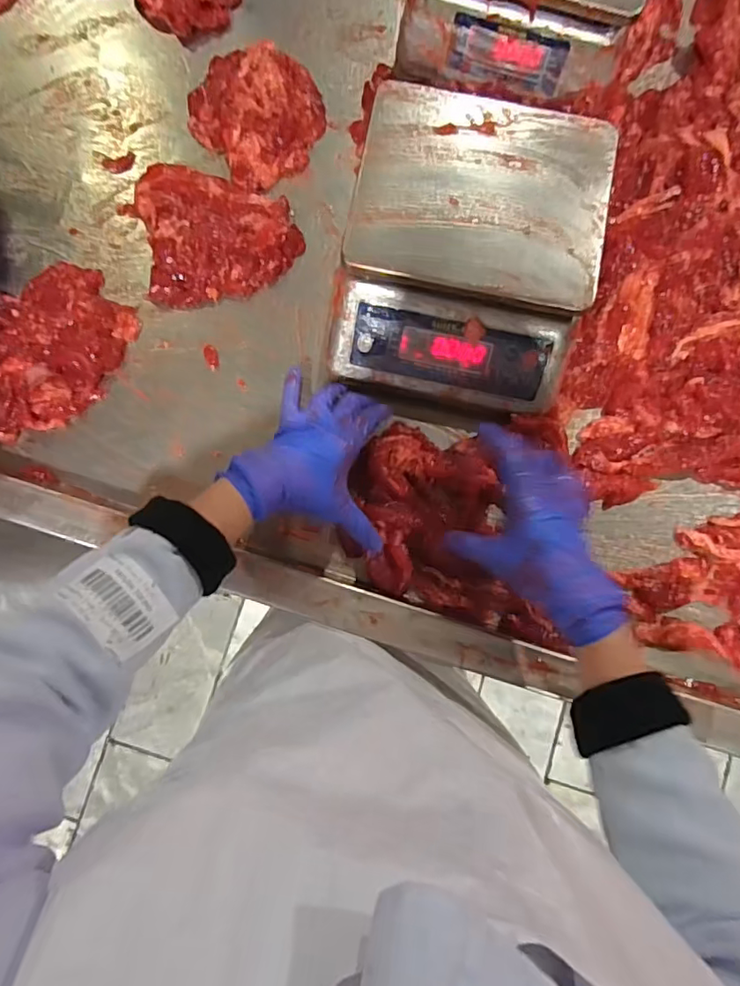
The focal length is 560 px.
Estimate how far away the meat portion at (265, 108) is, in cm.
60.7
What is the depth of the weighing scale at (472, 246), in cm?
52.9
